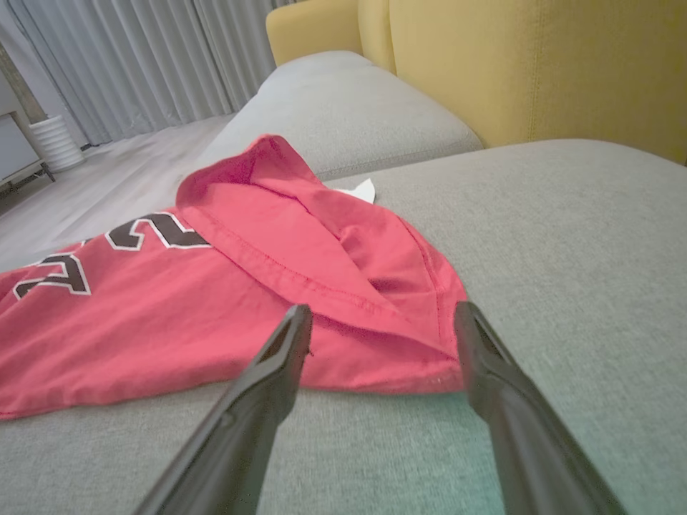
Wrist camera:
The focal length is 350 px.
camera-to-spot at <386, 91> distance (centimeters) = 86.3
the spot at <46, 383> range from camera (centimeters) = 19.3
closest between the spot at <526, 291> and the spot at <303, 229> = spot at <526, 291>
